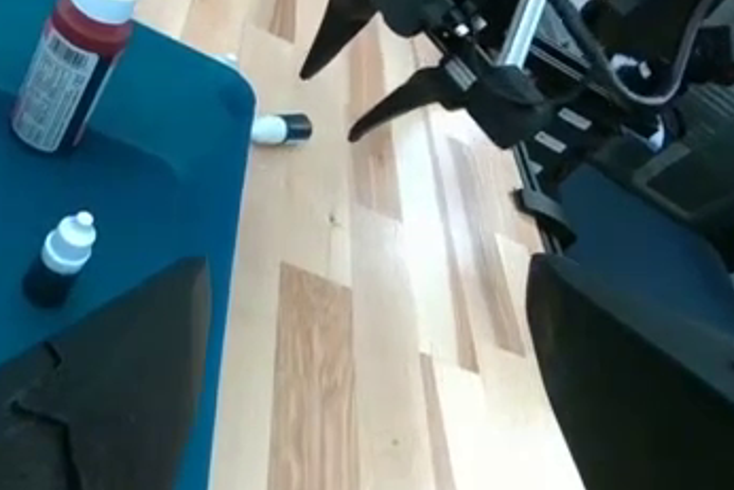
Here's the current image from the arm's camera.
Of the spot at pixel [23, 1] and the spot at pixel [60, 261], the spot at pixel [60, 261] is lower.
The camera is 25.4 cm above the table.
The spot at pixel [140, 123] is 1.6 cm above the table.
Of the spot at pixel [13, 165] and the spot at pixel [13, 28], the spot at pixel [13, 165] is lower.
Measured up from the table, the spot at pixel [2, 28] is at 3.4 cm.
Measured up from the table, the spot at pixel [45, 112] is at 2.7 cm.
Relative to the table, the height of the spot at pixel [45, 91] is 3.9 cm.
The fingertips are 18.5 cm off the table.
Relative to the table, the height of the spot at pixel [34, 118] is 2.1 cm.
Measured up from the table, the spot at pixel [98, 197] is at 0.0 cm.
